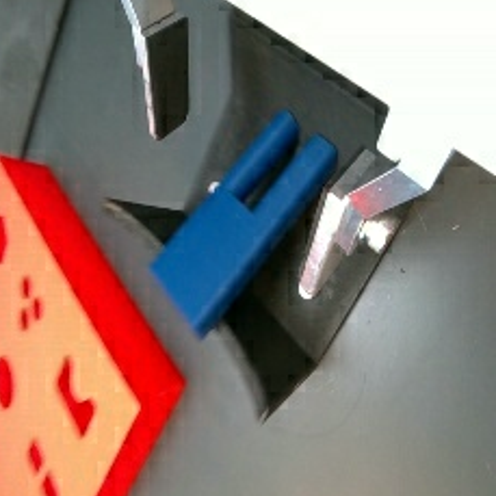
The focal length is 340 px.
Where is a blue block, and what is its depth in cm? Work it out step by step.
Pixel: (211, 260)
Endpoints: (211, 198), (273, 245)
Size in the image = √((273 - 211)² + (245 - 198)²) = 78 px
Real size ≈ 3.6 cm
Distance from the camera = focal length · real size / size in the image = 340 · 3.6 / 78 = 15.7 cm
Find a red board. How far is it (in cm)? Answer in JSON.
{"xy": [57, 390], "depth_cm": 25.3}
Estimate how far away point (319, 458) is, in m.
0.197
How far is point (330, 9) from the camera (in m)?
0.073
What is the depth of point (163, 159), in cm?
26.1
